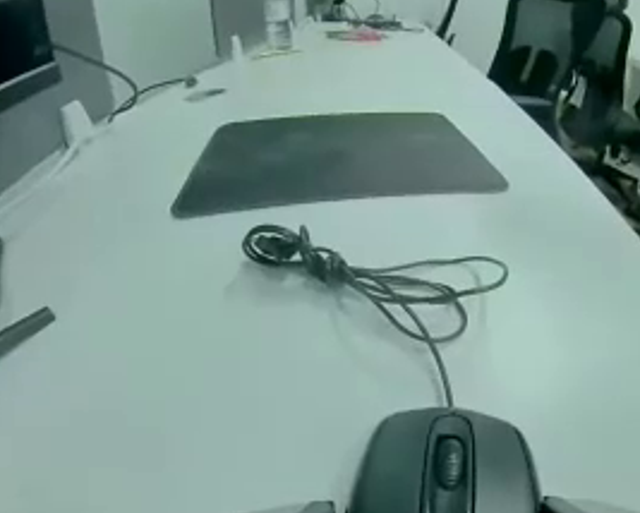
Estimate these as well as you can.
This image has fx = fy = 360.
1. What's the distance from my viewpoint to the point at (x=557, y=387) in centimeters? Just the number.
12.3
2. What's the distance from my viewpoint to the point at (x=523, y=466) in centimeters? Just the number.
8.7
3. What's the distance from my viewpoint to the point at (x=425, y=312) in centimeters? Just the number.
16.7
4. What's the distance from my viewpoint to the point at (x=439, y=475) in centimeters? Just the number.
8.9
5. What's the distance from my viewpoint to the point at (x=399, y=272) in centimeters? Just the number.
19.4
